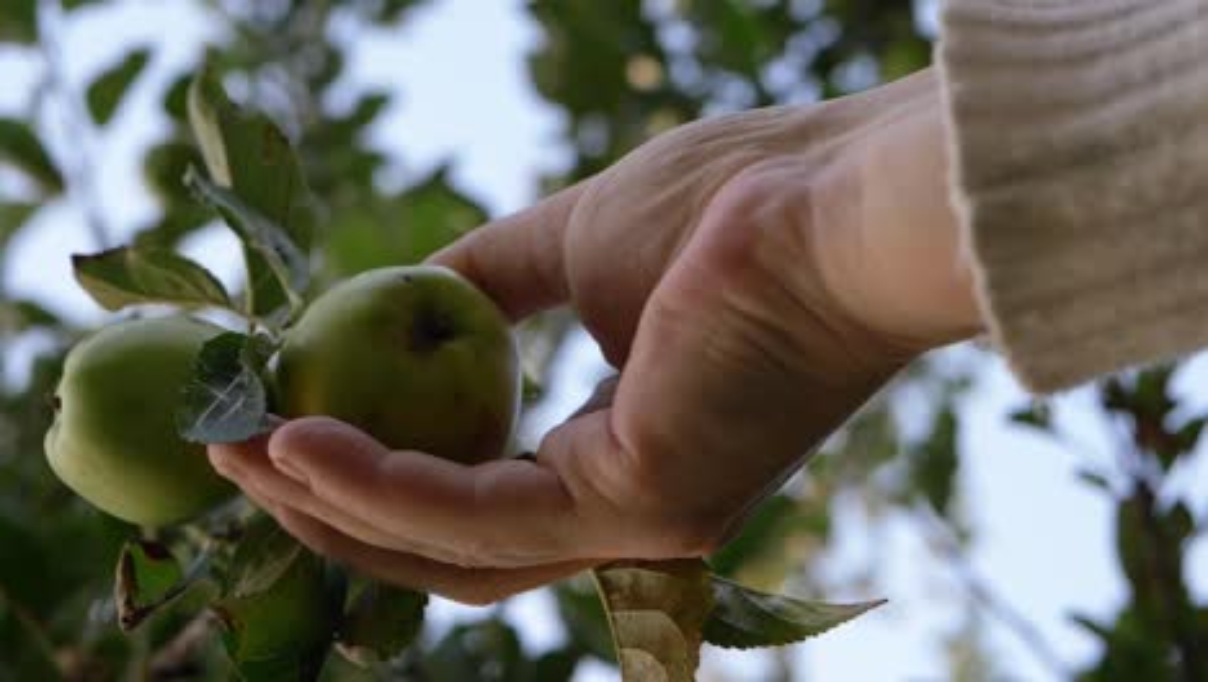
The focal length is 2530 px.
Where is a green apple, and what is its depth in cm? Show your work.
Location: (406, 362)
Edge pixels: (287, 334), (520, 388)
Span in pixels = sqrt((520 - 287)^2 + (388 - 334)^2) = 239 px
Real span: about 5.9 cm
Depth = focal length * real span / span in pixels = 2530 * 5.9 / 239 = 62.5 cm
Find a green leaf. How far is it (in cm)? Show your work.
Location: (256, 189)
Edge pixels: (207, 71), (295, 298)
Span in pixels = sqrt((295 - 207)^2 + (298 - 71)^2) = 243 px
Real span: about 6.6 cm
Depth = focal length * real span / span in pixels = 2530 * 6.6 / 243 = 68.7 cm
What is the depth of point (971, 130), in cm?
52.4
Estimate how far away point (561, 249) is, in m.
0.651
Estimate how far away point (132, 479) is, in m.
0.636
